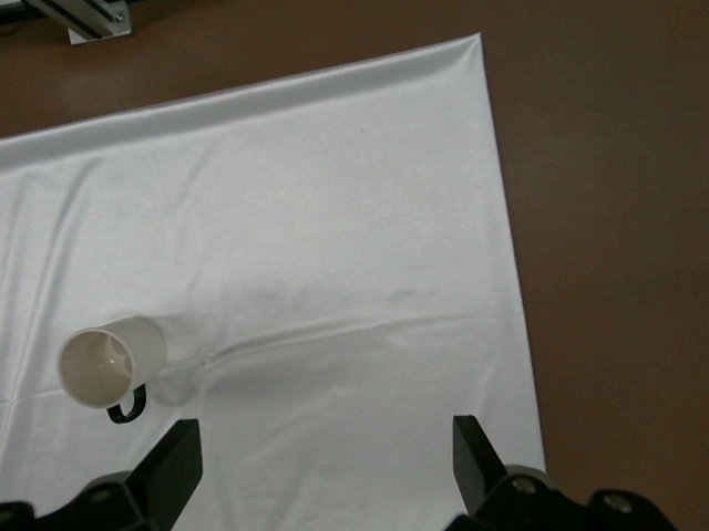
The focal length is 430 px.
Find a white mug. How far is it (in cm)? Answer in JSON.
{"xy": [106, 362], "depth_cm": 54.9}
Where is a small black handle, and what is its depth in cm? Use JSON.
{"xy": [116, 415], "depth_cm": 51.6}
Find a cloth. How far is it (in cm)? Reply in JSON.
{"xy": [306, 227], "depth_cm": 55.2}
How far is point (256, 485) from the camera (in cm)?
58.6
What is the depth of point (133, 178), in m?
0.56
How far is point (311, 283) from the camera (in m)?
0.56
